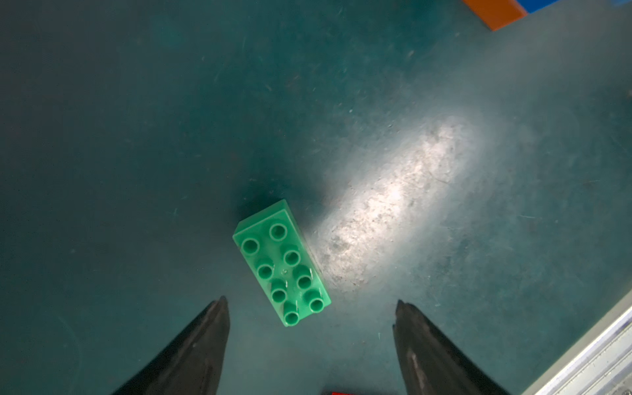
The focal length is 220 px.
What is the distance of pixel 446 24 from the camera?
123 mm

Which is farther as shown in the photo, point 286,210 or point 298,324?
point 298,324

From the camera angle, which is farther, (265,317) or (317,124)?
(265,317)

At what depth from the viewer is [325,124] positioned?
0.415 ft

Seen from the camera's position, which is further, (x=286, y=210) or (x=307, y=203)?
(x=307, y=203)

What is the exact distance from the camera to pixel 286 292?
0.403 ft

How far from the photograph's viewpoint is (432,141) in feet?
0.450

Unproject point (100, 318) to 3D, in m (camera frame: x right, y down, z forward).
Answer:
(-0.131, 0.073, 0.136)

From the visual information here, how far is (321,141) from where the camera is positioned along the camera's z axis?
12.8 cm

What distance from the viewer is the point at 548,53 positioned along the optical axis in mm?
134

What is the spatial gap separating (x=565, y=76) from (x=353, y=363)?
9.14 inches

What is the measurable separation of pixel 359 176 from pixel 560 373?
0.269m

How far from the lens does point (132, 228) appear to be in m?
0.126

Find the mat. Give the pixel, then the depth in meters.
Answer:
(137, 137), 0.116 meters

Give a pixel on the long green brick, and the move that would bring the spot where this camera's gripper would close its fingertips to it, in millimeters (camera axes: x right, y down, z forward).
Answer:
[282, 263], offset (-17, -14, 26)

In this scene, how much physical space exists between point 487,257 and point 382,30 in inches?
6.40

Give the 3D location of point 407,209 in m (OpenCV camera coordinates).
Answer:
(0.062, 0.011, 0.146)

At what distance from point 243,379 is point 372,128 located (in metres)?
0.185

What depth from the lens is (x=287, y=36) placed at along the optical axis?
11.4cm
